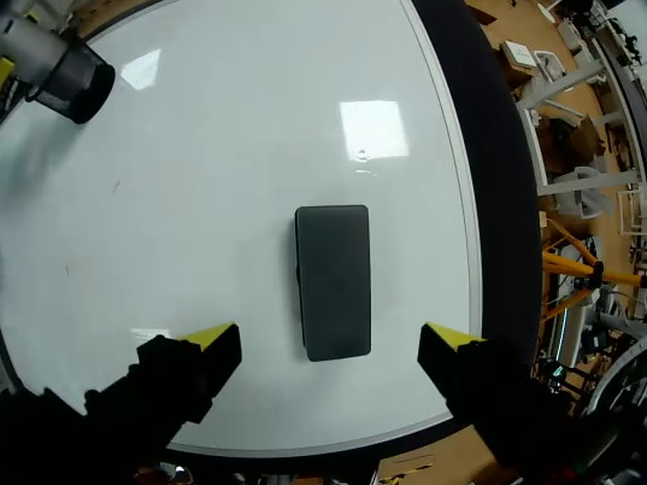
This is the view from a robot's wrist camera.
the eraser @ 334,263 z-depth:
158 millimeters
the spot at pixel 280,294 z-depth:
202 millimeters
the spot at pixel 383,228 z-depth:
207 millimeters
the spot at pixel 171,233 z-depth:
191 millimeters
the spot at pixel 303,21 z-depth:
191 millimeters
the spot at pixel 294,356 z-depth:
206 millimeters
